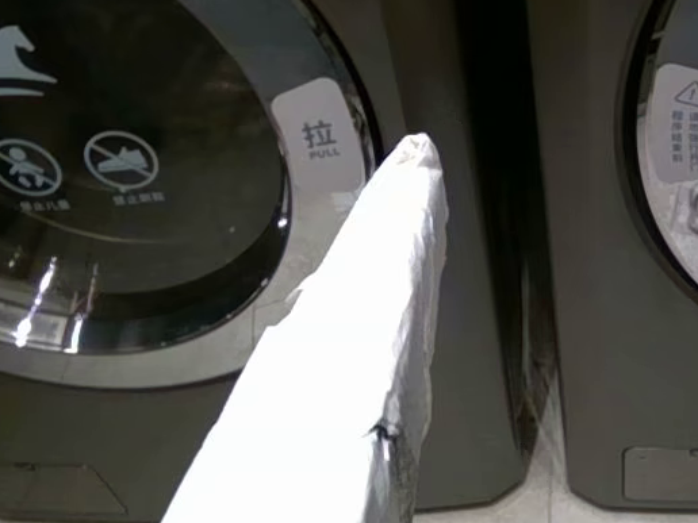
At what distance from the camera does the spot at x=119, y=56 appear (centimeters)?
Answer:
Around 66.6 centimeters.
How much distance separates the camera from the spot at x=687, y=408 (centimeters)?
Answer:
The spot at x=687, y=408 sits about 85.8 centimeters away.
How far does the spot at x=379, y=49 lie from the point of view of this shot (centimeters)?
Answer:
Roughly 62.7 centimeters from the viewpoint.
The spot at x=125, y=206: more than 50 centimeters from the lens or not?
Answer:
Yes
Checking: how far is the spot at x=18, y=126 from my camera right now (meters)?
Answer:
It's 0.726 meters away.
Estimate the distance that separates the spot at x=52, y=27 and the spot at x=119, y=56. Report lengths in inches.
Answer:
It comes to 1.8 inches.
